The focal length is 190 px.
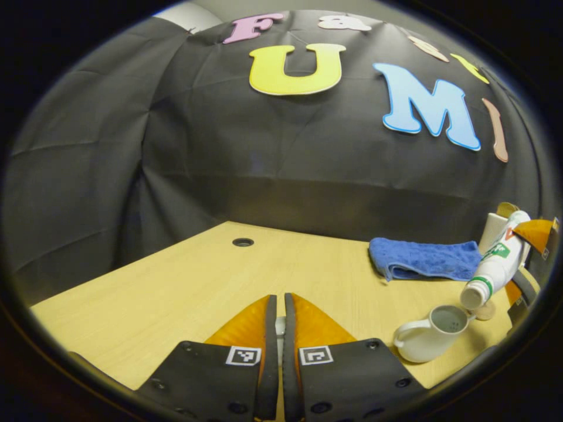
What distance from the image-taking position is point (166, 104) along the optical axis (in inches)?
24.08

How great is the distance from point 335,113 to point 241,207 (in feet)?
1.577

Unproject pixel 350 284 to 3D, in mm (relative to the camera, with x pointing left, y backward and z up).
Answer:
(-139, -338, -167)

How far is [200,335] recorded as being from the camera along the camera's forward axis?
173mm

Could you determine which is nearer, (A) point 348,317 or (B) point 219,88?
(A) point 348,317

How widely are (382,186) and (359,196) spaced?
0.083 metres

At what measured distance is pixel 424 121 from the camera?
0.409 metres

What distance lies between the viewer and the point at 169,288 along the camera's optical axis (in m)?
0.262

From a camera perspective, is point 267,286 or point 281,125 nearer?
point 267,286

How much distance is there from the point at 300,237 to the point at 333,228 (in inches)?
4.50

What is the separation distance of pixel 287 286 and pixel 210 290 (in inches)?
5.50

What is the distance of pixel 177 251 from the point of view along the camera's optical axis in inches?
16.53

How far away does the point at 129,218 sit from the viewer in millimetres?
598

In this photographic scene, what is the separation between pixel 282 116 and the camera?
0.548 metres

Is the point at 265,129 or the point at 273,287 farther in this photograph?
the point at 265,129

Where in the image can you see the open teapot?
(432,334)

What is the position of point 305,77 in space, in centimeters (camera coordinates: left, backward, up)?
(-8.1, -48.9, 52.0)

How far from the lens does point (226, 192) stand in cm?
66.6

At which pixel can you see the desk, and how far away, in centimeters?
(230,281), 32.3 centimeters
